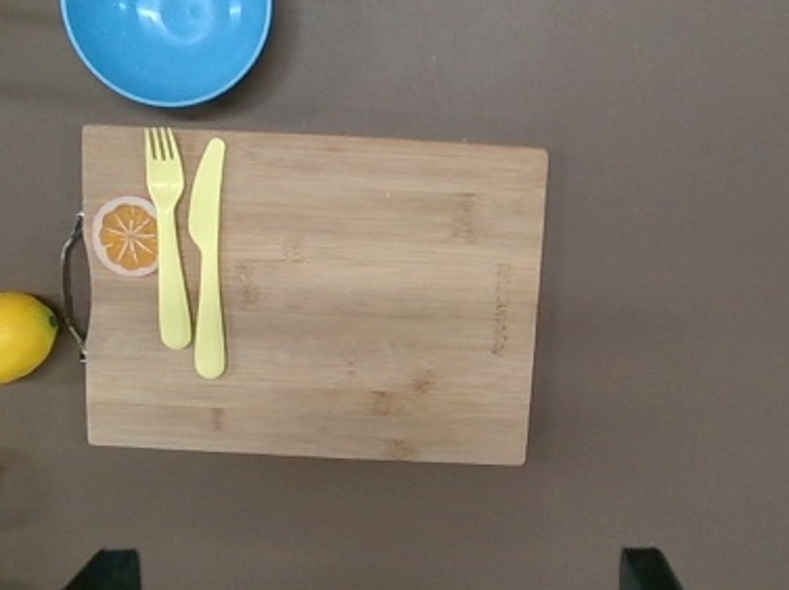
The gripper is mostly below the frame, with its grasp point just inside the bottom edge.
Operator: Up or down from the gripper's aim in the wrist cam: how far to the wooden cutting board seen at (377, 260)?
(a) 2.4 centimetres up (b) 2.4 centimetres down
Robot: (a)
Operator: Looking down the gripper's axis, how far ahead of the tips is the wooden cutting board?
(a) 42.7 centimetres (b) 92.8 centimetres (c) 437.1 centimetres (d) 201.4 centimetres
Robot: (a)
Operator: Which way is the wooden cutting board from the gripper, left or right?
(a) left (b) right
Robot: (a)
